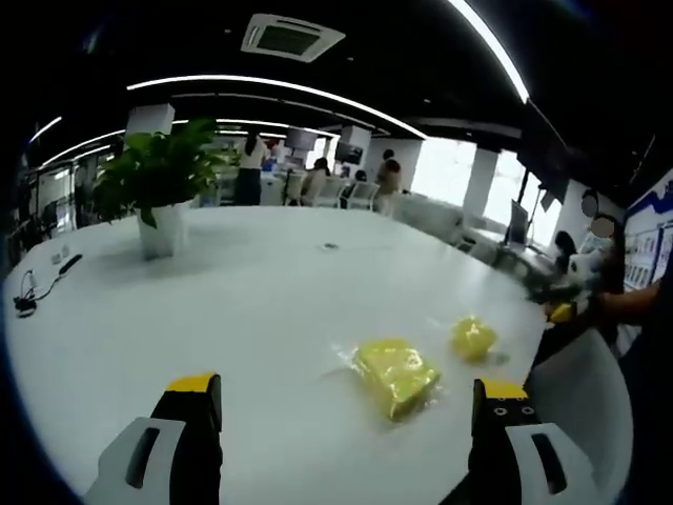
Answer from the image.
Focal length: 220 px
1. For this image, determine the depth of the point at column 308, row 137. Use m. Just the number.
2.79
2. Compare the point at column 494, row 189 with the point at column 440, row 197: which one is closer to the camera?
point at column 494, row 189
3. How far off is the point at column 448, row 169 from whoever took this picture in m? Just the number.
4.08
